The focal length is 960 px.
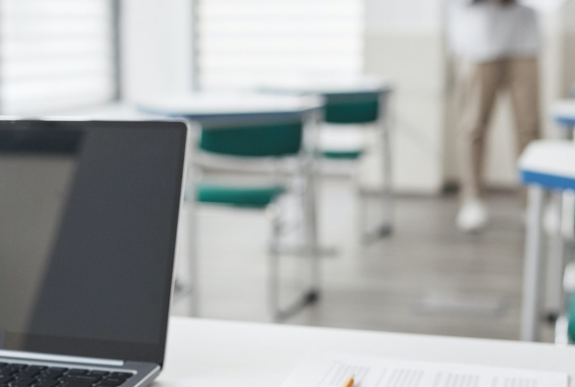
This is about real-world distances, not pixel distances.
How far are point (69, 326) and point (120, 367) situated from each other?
0.06m

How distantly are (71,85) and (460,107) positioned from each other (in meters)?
2.38

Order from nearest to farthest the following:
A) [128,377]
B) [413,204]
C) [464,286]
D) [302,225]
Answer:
[128,377]
[464,286]
[302,225]
[413,204]

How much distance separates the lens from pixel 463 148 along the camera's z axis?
17.3ft

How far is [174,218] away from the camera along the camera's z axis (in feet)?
2.80

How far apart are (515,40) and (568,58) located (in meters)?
1.46

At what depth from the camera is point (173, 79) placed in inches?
262

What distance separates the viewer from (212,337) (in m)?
0.97

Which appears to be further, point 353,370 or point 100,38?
point 100,38

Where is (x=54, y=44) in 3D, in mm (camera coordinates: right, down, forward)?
(-1393, -891, 5704)

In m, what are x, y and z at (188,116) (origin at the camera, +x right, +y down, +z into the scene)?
(-0.33, -0.25, 3.17)

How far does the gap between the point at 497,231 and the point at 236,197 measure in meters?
2.17

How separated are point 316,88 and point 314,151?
2.17 ft

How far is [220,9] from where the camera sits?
6.89 metres

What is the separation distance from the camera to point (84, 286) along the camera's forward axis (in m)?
0.86

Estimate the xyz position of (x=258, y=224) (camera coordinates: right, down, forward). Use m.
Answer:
(-0.16, 0.17, 5.39)

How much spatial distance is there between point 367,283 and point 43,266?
10.8 ft

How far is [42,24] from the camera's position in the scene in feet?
18.0

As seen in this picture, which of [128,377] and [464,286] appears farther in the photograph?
[464,286]

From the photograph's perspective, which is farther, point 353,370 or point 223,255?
point 223,255

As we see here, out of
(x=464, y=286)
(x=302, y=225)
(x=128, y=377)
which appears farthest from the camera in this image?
(x=302, y=225)

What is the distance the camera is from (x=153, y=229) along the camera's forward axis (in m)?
0.86

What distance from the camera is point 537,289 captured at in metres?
2.27
